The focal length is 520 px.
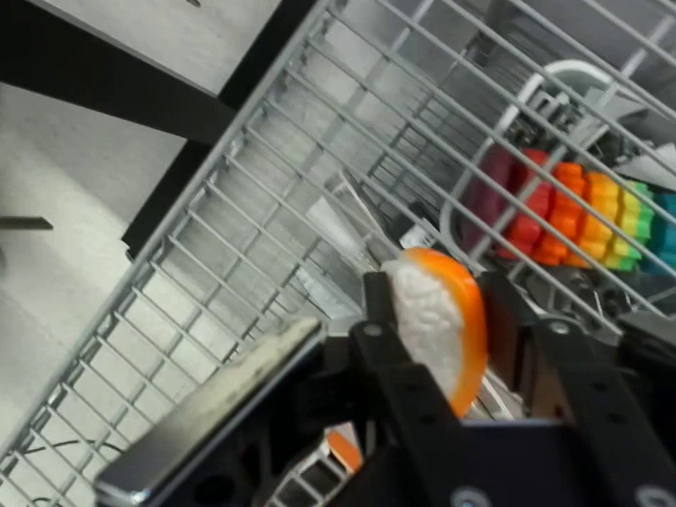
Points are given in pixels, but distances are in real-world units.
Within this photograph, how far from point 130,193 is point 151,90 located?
44.7 cm

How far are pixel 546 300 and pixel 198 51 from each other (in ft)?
2.60

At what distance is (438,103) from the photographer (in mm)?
905

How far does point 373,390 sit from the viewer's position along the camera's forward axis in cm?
10.6

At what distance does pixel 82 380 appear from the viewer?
1.14 meters

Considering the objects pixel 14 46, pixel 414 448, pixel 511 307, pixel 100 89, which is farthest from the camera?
pixel 100 89

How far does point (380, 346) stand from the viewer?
12.2cm

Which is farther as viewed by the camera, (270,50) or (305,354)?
(270,50)

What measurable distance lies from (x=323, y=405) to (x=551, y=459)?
5.0 centimetres

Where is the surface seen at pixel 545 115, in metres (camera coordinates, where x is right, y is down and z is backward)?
(0.286, -0.190, -0.705)

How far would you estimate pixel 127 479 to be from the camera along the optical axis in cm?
8.2

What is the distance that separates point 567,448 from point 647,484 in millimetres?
18

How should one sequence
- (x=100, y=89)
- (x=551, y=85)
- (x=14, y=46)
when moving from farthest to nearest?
1. (x=551, y=85)
2. (x=100, y=89)
3. (x=14, y=46)

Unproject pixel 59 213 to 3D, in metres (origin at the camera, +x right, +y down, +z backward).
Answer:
(-0.584, -0.085, -1.102)

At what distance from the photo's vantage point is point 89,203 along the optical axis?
1.09 m

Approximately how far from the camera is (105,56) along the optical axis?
1.876ft

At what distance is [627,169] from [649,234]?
0.316ft

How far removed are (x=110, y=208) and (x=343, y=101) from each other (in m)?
0.53

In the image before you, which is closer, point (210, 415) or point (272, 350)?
point (210, 415)

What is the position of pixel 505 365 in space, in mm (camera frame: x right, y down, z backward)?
(45, 30, -137)

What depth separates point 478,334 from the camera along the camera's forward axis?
15.5 centimetres

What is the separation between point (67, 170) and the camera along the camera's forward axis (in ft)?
3.58

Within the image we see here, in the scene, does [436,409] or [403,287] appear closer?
[436,409]
